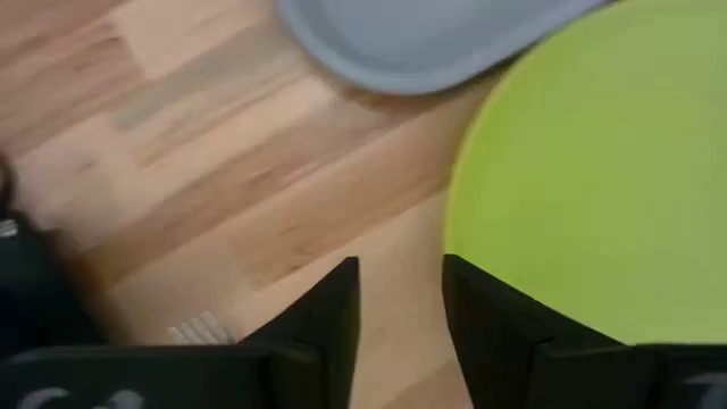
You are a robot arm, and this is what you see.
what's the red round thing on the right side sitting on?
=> the big rounded thing on the right is actually yellow-green, and it's on a wooden surface.
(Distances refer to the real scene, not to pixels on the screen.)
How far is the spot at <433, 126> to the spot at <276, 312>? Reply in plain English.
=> 147 mm or so.
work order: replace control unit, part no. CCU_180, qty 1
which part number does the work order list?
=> CCU_180
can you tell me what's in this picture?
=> a black two-fingered gripper is open over a wood-plank surface, with a lime green plate-like item, part of a grey tray or dish, what look like fork tines and a dark object at the left edge.
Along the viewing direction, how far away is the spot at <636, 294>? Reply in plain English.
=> About 221 mm.
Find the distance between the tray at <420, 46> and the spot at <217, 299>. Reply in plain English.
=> My estimate is 194 mm.
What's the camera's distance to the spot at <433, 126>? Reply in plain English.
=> It's 218 mm away.
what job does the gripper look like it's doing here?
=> it might be handling or setting out tableware, though its jaws are open and nothing is clearly held yet.
